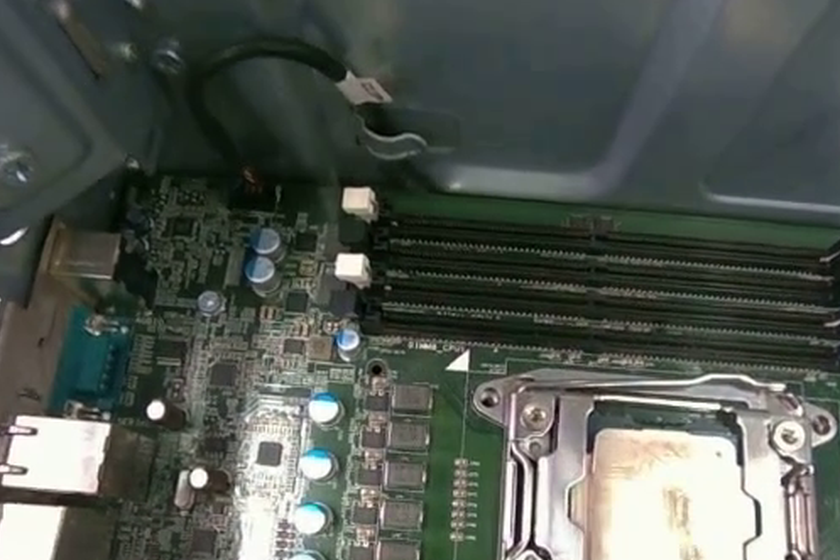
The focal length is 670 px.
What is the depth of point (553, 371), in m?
0.19
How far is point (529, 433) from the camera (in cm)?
18.1
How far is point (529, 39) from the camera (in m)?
0.15
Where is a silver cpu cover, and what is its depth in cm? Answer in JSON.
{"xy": [661, 527], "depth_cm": 17.2}
